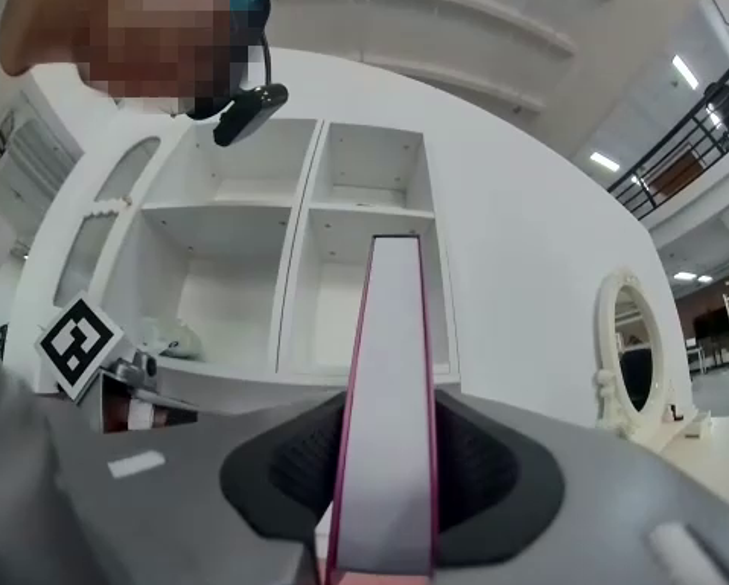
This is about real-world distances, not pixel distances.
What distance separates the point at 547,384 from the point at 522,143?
1.214 m

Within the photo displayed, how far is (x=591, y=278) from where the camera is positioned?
67.4cm

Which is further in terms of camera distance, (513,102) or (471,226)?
(513,102)

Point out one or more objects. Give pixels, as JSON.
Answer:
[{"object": "oval mirror", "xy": [624, 349]}]

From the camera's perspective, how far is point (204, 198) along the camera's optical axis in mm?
679

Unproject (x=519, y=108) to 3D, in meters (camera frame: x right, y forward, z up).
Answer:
(2.409, 2.569, 2.993)

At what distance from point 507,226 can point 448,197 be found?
0.815ft

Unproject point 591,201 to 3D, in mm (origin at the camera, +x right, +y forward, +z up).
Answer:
(1202, 831, 488)

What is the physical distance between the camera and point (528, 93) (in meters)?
2.306

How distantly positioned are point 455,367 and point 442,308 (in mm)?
103

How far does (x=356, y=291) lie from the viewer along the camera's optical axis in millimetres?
627

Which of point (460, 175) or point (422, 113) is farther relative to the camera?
point (422, 113)

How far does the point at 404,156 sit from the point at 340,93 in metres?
0.735

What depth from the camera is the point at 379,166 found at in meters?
0.658

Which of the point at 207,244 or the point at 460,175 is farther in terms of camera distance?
the point at 460,175

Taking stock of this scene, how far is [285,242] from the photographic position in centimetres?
40.4

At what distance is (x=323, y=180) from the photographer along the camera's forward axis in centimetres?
55.7

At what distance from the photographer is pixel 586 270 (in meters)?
0.684
